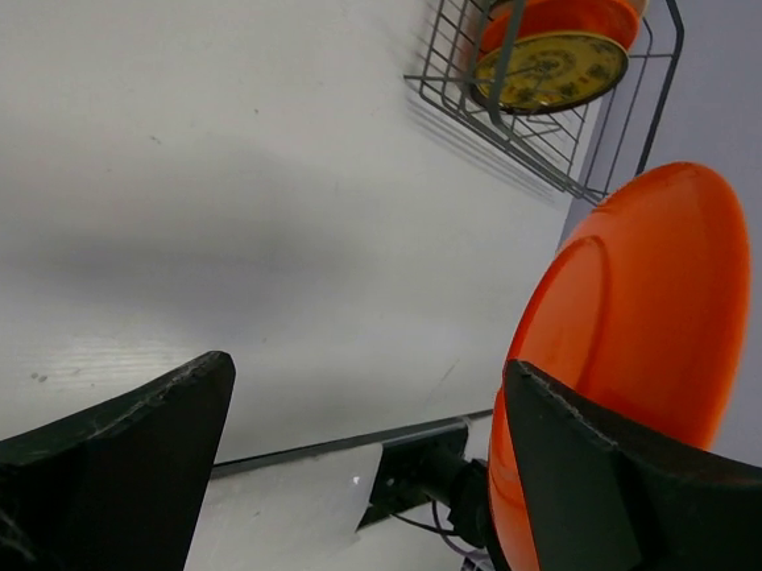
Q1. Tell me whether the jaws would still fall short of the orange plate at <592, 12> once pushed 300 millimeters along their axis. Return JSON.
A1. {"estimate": true}

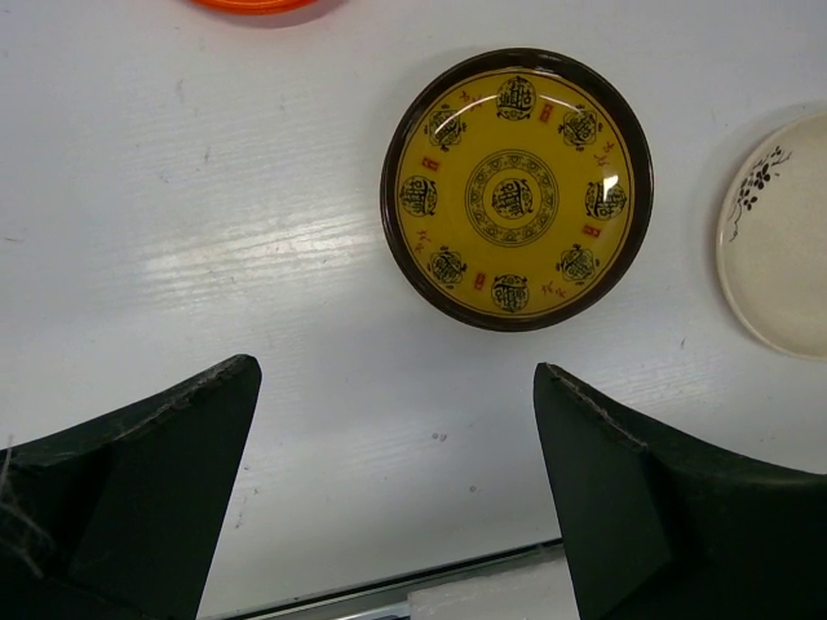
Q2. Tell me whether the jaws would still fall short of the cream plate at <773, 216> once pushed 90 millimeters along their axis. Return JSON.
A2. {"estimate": true}

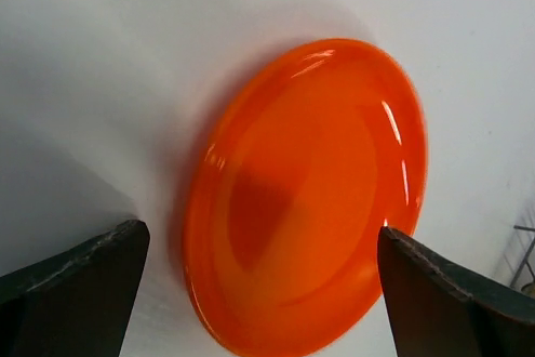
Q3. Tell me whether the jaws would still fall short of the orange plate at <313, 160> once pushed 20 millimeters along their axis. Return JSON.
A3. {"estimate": true}

